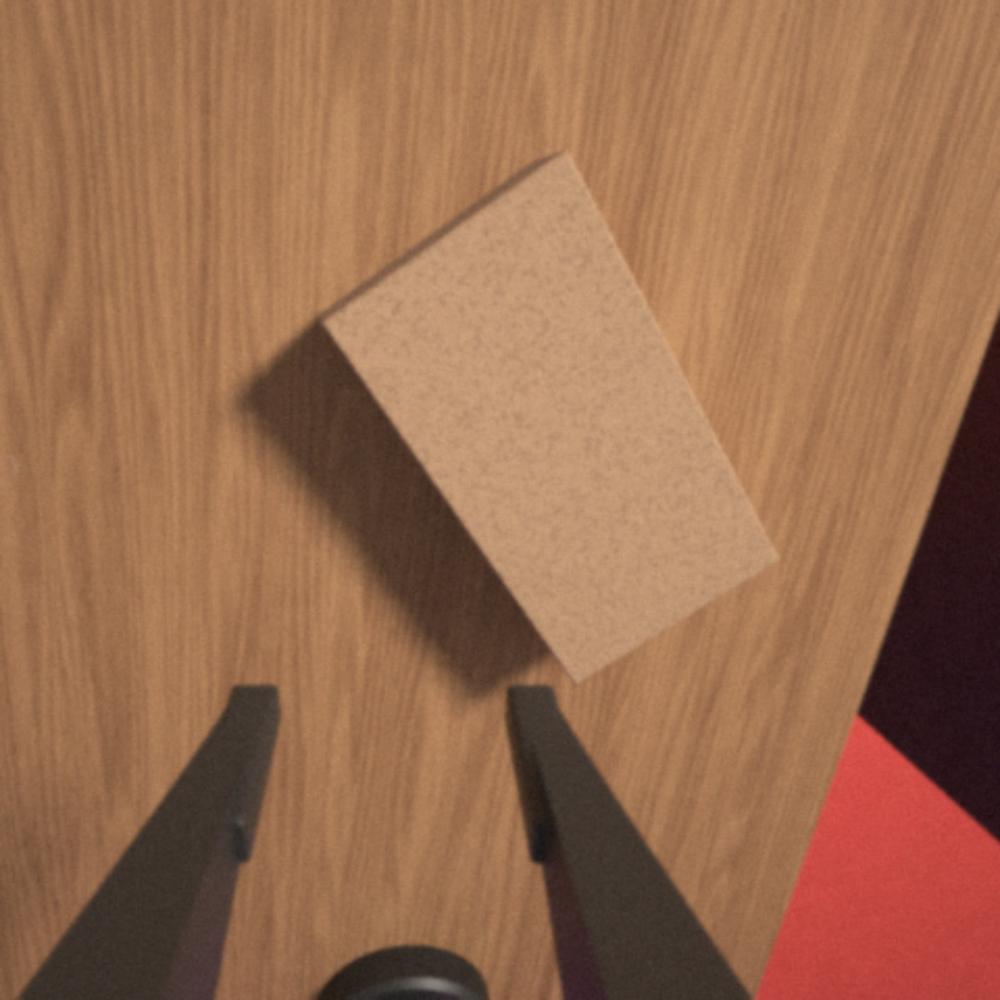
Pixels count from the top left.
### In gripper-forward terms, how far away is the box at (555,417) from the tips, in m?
~0.118 m

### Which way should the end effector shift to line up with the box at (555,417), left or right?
right

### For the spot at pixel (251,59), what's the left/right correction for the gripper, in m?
0.045 m to the left

